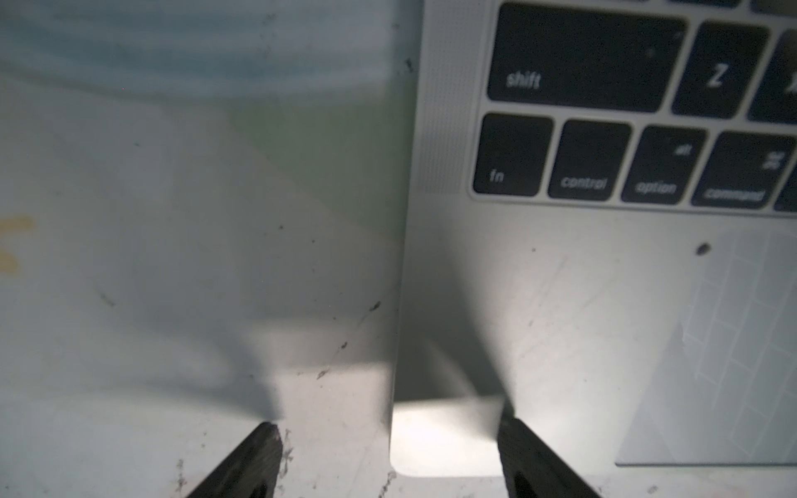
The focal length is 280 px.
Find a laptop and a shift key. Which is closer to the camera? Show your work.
Laptop: at (539, 301), depth ≈ 8.0 cm
Shift key: at (578, 61), depth ≈ 5.9 cm
Depths: 5.9 < 8.0
Closer to the camera: shift key
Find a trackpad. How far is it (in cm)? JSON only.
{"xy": [712, 367], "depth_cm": 9.1}
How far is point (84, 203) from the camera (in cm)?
7.2
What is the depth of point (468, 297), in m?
0.079
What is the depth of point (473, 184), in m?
0.068
